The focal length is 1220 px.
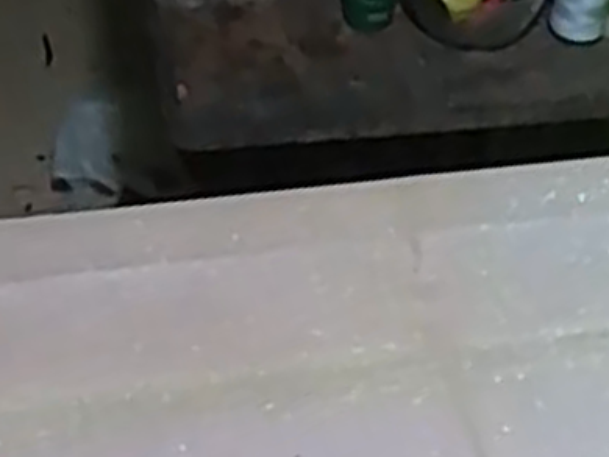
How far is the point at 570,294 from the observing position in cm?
78.7

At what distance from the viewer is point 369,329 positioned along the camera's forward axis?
76.3 cm

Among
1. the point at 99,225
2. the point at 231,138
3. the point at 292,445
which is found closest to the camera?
the point at 292,445

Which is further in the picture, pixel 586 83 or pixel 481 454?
pixel 586 83

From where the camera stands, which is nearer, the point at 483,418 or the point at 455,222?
the point at 483,418

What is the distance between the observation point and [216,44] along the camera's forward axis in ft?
3.376

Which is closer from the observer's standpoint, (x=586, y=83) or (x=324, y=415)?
(x=324, y=415)

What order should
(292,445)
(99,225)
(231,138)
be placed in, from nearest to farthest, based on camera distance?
(292,445) → (99,225) → (231,138)

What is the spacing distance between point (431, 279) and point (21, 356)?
258mm

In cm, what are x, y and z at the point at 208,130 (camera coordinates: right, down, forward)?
(-7.2, -7.4, 91.9)

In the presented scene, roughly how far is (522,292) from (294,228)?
0.513 ft

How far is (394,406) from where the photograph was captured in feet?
2.373

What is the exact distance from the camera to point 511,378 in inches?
28.97

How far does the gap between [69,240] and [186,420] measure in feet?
0.507

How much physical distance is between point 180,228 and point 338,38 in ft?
0.888

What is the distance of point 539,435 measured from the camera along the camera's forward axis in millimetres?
716

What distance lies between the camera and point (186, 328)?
2.487 feet

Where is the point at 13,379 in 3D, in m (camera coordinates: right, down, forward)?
(-0.166, 0.086, 0.727)

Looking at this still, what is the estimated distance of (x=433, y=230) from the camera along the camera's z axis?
82.5cm

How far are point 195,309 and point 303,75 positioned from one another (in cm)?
28.0

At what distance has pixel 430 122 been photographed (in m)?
0.940

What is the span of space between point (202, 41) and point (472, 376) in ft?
1.310

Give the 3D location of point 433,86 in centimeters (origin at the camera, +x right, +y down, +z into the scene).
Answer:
(10.1, -11.1, 94.8)
